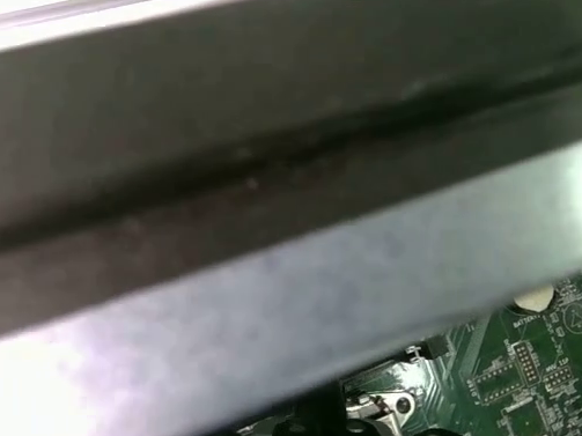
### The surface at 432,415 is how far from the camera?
roughly 17.2 cm

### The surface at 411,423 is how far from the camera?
roughly 17.0 cm

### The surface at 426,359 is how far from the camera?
roughly 17.3 cm

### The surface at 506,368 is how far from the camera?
roughly 18.1 cm

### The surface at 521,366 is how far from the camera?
roughly 18.3 cm

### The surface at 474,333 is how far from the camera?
roughly 18.2 cm

